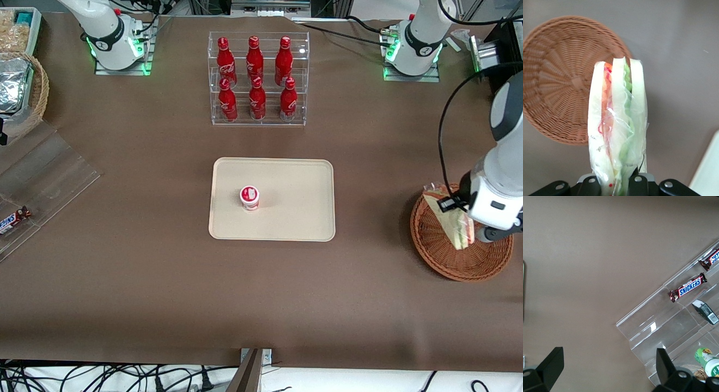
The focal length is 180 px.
What's the camera depth reading for the empty basket at (561, 91) (millimetres)? Tell me briefly.
=> 469 mm.
Where along the depth axis is point (574, 23), counting from the camera (millimetres)? Tell me briefly.
=> Looks like 401 mm.
What distance is the sandwich at (616, 133) from the camera at (millimetres)? Answer in a sentence.
=> That's 125 mm.
